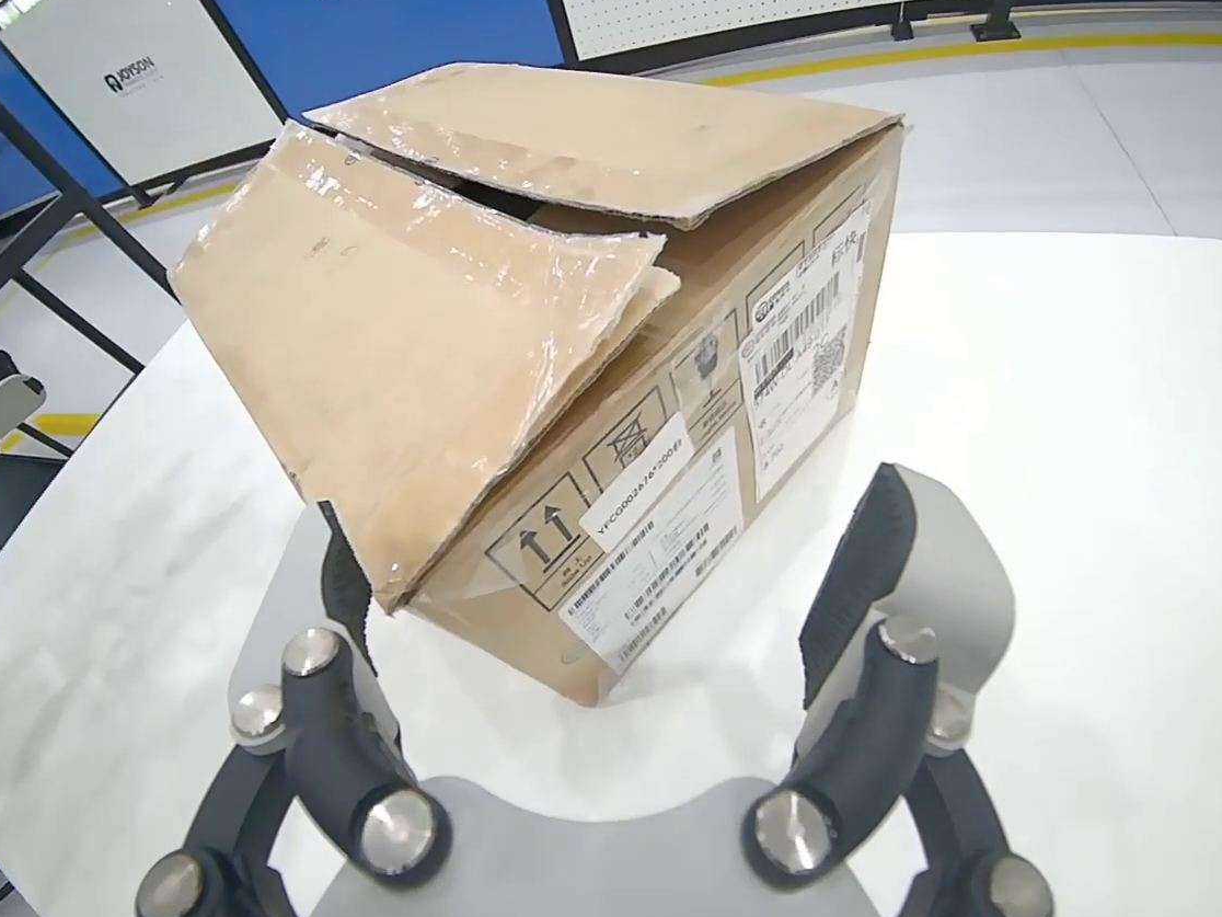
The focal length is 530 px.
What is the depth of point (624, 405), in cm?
15.9
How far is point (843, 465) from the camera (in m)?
0.306
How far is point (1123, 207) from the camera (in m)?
1.110
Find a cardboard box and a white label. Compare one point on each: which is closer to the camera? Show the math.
Cardboard box: pixel (546, 325), depth: about 15.3 cm
White label: pixel (668, 449), depth: about 19.0 cm
Depths: 15.3 < 19.0
Closer: cardboard box
